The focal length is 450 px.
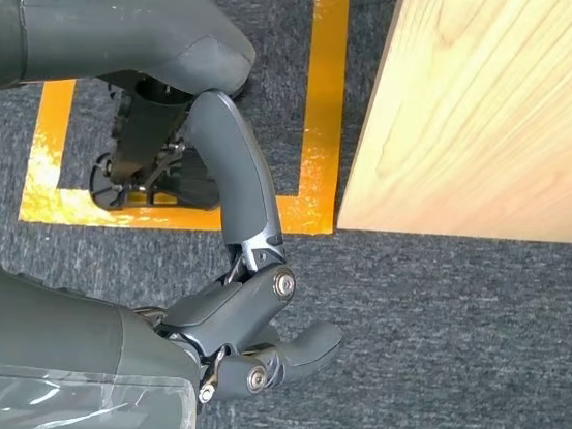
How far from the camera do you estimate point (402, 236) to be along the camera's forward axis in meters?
0.733

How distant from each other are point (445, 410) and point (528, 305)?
0.204m

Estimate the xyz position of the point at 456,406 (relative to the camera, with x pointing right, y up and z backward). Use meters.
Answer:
(0.251, -0.285, -0.673)

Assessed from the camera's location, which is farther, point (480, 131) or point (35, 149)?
point (35, 149)

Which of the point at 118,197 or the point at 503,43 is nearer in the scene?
the point at 503,43

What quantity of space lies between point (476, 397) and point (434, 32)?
59.4cm

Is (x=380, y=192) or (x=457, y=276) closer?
(x=380, y=192)

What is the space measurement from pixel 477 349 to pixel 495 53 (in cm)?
54.0

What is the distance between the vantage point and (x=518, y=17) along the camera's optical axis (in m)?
0.241

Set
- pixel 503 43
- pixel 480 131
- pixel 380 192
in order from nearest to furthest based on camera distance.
pixel 503 43, pixel 480 131, pixel 380 192

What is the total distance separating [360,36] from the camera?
2.702 feet

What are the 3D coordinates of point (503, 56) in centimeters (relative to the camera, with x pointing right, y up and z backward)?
(13.0, 9.5, -27.4)

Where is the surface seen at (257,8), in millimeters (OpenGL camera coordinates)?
(-57, 395, -849)

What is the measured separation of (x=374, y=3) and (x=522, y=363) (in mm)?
661

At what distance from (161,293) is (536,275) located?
595 mm

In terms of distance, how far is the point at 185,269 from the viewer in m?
0.743

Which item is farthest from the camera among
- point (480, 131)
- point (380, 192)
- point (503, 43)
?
point (380, 192)

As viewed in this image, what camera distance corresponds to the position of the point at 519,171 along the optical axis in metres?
0.447

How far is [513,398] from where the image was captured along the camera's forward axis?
672 mm

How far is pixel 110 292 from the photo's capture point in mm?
739

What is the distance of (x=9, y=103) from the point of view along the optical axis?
0.828 meters

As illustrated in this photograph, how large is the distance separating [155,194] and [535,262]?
0.625 meters

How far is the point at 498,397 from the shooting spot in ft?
2.207
